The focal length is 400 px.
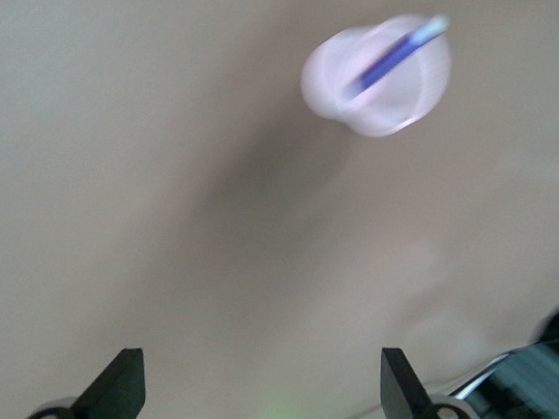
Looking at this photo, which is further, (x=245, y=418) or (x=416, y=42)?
(x=245, y=418)

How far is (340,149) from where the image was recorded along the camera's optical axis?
0.454 metres

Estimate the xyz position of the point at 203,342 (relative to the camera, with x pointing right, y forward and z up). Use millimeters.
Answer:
(-93, 493, -163)

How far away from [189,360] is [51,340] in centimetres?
15.5

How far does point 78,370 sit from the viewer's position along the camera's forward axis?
1.505ft

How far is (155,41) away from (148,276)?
9.50 inches

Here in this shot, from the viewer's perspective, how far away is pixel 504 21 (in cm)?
45.5

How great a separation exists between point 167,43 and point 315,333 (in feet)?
1.288

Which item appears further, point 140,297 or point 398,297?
point 398,297

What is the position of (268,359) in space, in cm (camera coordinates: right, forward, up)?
(-1.4, 53.3, -19.9)

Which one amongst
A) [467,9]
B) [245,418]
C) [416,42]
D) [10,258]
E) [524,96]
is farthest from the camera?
[245,418]

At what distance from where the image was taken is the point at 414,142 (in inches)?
18.81

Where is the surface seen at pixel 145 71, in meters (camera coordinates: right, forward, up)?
(-0.123, 0.370, 0.127)

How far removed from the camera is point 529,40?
0.473 meters

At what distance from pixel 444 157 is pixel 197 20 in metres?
0.331

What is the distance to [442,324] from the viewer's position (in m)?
0.610

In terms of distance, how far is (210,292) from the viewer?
1.546 feet

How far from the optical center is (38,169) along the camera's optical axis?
374mm

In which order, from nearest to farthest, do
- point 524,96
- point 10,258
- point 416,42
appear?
point 416,42, point 10,258, point 524,96

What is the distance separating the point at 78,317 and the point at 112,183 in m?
0.156

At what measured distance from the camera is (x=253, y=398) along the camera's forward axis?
1.803 feet

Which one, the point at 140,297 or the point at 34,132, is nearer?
the point at 34,132

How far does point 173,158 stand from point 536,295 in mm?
622
